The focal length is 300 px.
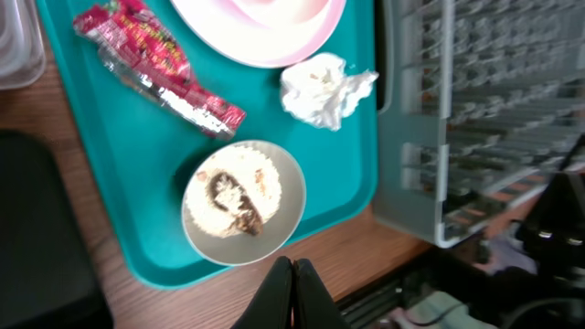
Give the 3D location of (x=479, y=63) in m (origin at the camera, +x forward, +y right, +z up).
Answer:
(0.445, 0.282, 0.154)

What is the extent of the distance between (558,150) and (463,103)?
0.309 meters

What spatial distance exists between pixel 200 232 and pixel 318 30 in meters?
0.231

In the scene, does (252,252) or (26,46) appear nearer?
(26,46)

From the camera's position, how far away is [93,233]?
10.02 inches

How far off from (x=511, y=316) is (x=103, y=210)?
1.577ft

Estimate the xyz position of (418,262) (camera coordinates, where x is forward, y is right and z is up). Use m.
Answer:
(0.488, 0.206, -0.161)

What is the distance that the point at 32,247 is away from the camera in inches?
8.14

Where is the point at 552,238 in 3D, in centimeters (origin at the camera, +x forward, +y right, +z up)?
(28.2, 24.9, -7.0)

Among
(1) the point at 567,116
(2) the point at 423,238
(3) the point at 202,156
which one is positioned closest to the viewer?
(3) the point at 202,156

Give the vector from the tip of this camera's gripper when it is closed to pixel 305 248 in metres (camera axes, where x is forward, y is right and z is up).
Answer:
(0.281, 0.017, -0.071)

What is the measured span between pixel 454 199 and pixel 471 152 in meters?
0.086

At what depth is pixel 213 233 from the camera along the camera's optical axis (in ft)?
0.956

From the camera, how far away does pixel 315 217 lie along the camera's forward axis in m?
0.369

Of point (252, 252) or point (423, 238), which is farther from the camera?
point (423, 238)

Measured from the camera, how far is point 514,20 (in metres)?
0.463

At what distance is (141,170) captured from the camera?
0.855 ft

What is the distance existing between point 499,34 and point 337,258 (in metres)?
0.422

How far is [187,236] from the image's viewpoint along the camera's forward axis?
0.253 m

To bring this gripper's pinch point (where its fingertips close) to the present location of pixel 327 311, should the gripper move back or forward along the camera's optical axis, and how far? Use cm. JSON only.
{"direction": "back", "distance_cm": 3.4}

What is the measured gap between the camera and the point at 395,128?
0.352m

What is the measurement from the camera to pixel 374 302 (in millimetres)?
446

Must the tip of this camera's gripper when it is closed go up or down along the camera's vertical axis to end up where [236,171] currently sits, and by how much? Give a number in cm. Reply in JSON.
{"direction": "up", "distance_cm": 2.8}

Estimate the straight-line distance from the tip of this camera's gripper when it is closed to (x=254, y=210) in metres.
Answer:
0.200

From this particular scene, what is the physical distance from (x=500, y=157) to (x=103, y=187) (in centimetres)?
56.6

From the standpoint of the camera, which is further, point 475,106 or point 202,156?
point 475,106

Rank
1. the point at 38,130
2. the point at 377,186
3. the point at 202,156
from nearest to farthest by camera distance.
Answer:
the point at 38,130 → the point at 202,156 → the point at 377,186
